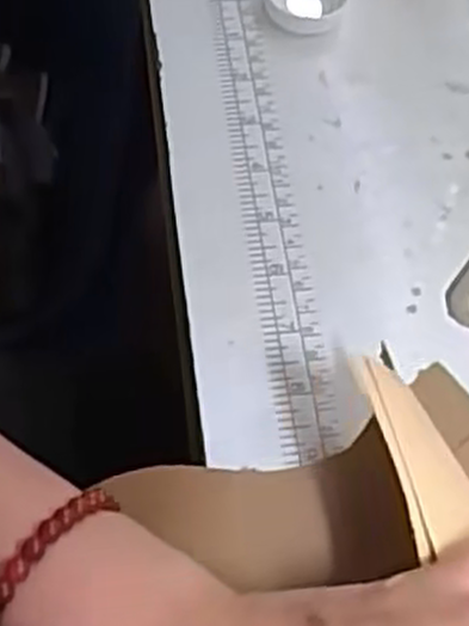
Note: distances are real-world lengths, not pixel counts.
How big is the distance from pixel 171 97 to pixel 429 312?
0.149m

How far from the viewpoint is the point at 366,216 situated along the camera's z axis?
0.388 meters

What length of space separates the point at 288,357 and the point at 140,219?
0.627m

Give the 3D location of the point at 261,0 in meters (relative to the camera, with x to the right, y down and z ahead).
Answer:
(0.013, -0.150, 0.441)

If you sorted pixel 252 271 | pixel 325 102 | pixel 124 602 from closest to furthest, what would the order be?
pixel 124 602
pixel 252 271
pixel 325 102

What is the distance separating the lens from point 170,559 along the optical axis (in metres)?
0.252

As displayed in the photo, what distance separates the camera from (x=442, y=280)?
37.7 centimetres

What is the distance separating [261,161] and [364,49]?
82mm

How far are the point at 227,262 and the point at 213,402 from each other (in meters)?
0.060

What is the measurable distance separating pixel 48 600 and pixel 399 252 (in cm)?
20.6

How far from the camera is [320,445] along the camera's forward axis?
1.118 ft

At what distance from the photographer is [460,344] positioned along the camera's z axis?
1.196 ft

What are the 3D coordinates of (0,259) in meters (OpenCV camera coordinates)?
(-0.224, -0.052, 0.897)

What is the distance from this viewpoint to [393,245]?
0.381 meters

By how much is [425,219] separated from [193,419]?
13.0 cm

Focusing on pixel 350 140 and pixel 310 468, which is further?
pixel 350 140

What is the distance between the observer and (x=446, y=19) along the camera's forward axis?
44.7cm

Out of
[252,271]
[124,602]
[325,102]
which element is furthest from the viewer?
[325,102]

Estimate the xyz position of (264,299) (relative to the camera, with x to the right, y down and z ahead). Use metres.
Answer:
(0.012, -0.006, 0.368)

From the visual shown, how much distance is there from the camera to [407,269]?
37.7 cm

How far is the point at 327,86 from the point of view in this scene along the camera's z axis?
41.5cm

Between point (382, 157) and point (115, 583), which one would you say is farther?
point (382, 157)

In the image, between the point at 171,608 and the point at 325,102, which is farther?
the point at 325,102
